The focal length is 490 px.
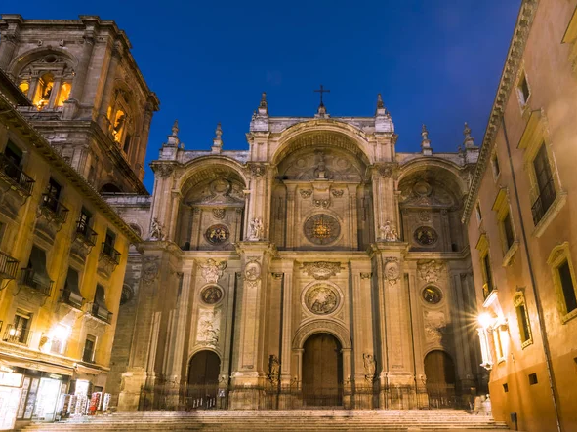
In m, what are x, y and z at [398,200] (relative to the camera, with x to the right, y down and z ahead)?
(7.42, -1.05, 32.87)

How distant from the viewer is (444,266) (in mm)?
31499

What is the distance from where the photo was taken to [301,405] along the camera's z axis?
1093 inches

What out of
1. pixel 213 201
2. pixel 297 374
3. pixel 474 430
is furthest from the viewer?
pixel 213 201

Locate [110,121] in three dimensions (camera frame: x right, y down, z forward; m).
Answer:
(-14.77, -7.87, 40.55)

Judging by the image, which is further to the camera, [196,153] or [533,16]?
[196,153]

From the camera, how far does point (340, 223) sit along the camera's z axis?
3348 cm

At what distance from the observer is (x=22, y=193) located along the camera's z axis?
17597 mm

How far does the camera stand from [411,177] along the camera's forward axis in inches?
1338

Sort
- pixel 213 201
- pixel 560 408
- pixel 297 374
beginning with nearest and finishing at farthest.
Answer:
pixel 560 408
pixel 297 374
pixel 213 201

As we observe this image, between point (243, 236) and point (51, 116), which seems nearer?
point (243, 236)

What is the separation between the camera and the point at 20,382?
54.3 feet

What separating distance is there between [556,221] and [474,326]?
734 inches

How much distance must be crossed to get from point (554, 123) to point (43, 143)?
56.4 feet

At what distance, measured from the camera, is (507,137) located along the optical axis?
53.3ft

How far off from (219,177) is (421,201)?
14310 millimetres

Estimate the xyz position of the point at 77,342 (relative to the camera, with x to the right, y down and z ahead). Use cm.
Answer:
(-902, 543, 2086)

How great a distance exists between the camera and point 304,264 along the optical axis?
31956 millimetres

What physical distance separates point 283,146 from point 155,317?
1397 centimetres

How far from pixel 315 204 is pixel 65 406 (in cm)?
2014

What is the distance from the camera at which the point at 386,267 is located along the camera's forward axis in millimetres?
29189

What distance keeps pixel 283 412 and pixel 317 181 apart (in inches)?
667

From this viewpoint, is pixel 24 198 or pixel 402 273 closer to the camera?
pixel 24 198
